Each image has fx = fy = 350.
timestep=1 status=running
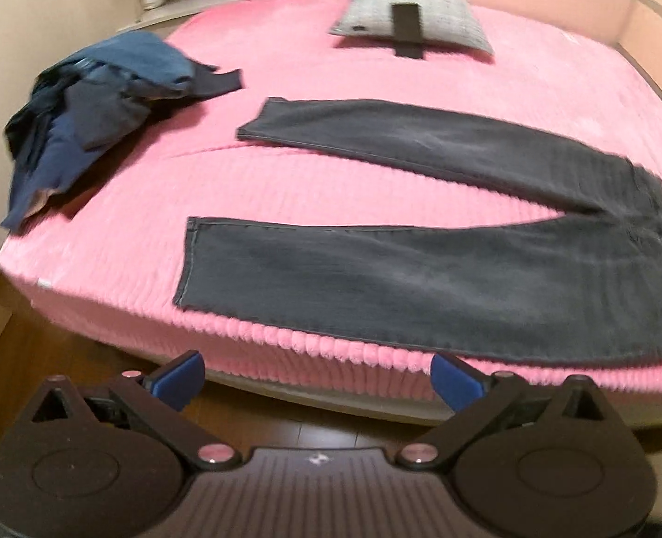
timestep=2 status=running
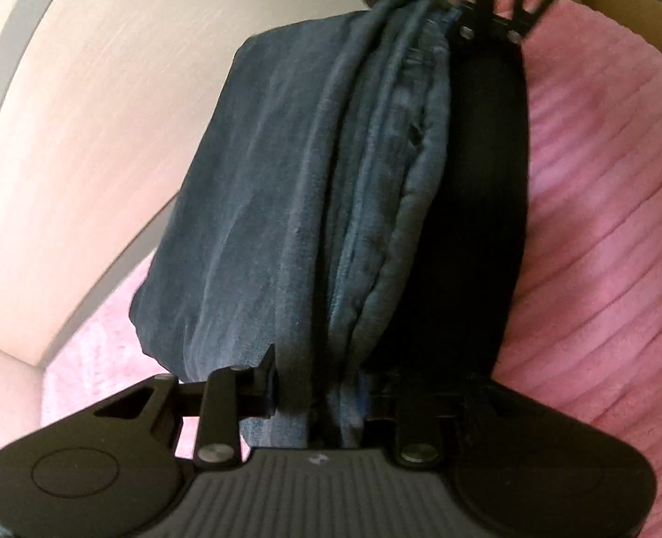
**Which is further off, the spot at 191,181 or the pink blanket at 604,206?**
the spot at 191,181

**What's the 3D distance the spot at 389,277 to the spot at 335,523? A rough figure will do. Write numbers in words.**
eight centimetres

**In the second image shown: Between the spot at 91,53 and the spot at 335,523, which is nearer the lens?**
the spot at 335,523

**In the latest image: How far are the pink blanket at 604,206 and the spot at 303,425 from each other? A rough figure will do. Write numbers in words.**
eighteen centimetres

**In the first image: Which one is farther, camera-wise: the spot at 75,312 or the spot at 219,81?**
the spot at 219,81

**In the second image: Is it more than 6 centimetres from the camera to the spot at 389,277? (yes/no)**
yes

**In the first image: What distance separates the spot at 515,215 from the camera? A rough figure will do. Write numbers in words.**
forty-four centimetres

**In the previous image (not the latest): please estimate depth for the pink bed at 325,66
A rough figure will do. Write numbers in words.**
sixty-seven centimetres

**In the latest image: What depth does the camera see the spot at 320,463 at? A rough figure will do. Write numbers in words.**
six centimetres

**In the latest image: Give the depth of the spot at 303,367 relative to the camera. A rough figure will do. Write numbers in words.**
eleven centimetres

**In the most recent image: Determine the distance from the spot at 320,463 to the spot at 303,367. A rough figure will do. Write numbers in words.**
five centimetres

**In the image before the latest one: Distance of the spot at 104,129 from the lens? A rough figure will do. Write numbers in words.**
forty-eight centimetres

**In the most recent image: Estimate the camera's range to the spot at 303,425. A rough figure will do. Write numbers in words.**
eleven centimetres

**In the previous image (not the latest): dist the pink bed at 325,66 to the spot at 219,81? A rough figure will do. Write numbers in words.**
twenty-three centimetres

